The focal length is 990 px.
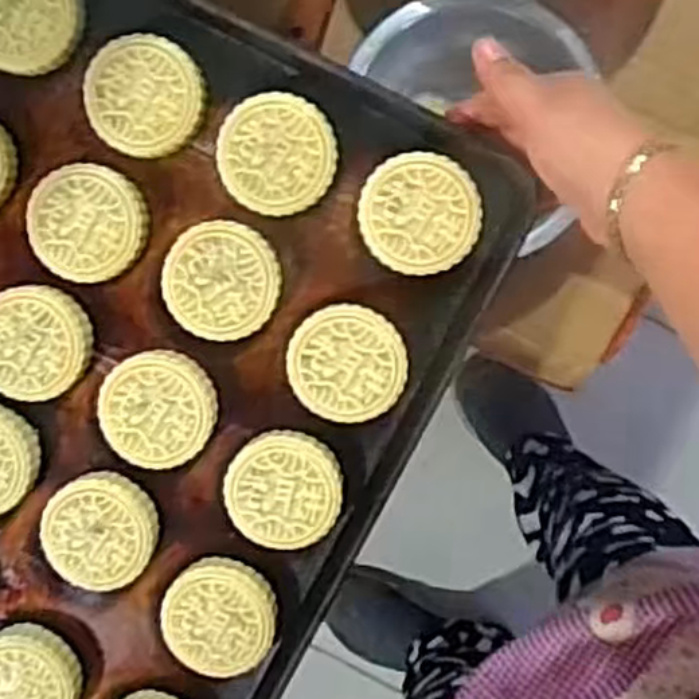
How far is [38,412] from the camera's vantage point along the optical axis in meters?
0.64

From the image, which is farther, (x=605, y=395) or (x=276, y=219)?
(x=605, y=395)

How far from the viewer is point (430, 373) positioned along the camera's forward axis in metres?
0.61

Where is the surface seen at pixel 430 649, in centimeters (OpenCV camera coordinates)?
(9.7, 36.6, 123.6)

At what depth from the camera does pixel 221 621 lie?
2.046 ft

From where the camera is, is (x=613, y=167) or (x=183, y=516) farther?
(x=183, y=516)

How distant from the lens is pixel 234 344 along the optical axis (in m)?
0.63

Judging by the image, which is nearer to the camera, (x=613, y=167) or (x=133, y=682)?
(x=613, y=167)

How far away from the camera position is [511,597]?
133.2 cm

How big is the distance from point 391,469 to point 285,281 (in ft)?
0.44

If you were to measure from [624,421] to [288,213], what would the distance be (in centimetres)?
76.0

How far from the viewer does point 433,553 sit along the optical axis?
4.365 ft

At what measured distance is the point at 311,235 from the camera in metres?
0.61

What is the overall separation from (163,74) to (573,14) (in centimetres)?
32.7

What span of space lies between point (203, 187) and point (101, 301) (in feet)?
0.33

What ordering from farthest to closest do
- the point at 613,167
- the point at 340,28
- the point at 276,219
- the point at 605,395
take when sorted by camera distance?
the point at 605,395 → the point at 340,28 → the point at 276,219 → the point at 613,167

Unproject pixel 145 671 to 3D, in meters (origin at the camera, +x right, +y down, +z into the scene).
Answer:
(-0.138, 0.216, 0.668)

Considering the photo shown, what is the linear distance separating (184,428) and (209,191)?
149 mm

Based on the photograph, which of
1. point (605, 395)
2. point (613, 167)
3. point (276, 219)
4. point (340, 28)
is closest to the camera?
point (613, 167)

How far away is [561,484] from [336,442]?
581mm

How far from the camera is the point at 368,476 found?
634mm

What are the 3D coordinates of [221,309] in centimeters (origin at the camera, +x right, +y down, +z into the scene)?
(-7.9, -2.5, 60.0)

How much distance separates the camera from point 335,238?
2.001 ft
